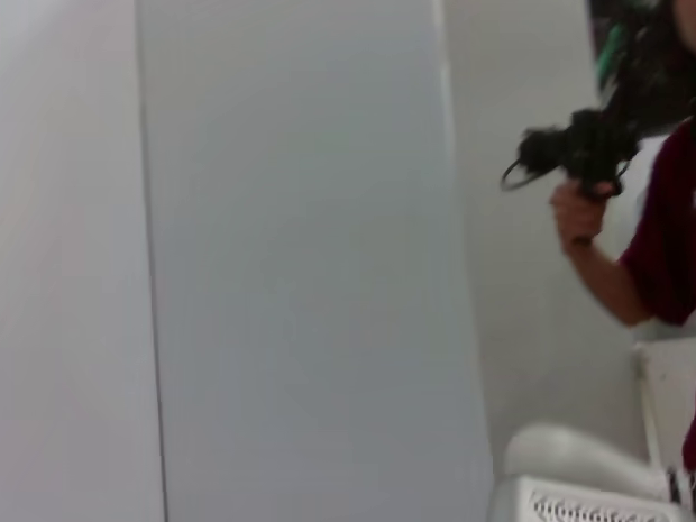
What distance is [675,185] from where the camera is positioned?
1030mm

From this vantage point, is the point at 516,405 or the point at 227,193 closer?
the point at 227,193

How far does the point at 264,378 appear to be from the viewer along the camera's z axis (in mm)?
814

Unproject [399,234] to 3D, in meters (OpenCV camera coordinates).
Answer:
(0.060, -0.032, 0.808)

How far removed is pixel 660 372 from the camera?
1.804 m

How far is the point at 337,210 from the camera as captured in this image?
0.819 metres

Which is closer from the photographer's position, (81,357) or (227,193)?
(81,357)

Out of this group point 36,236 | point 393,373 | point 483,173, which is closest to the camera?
point 36,236

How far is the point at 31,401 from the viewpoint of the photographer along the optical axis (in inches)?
24.45

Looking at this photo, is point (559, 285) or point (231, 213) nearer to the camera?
point (231, 213)

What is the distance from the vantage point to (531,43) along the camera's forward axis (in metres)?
1.710

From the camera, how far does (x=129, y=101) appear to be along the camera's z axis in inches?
33.15

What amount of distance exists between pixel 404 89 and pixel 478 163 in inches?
39.06

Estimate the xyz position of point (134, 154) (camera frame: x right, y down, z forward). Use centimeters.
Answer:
(-26.1, -13.0, 83.6)

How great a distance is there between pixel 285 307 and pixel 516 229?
3.675ft

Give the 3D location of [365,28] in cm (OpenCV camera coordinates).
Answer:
(2.1, -28.2, 83.4)

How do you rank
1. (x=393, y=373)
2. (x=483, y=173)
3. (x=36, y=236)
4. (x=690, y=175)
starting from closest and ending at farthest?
(x=36, y=236)
(x=393, y=373)
(x=690, y=175)
(x=483, y=173)

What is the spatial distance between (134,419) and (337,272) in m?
0.285

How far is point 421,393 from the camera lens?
79.0 centimetres

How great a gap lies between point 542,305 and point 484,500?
108.9 centimetres

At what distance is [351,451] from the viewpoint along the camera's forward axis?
2.606 ft

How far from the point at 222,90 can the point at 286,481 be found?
1.573ft

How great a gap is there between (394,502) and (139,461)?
292 millimetres
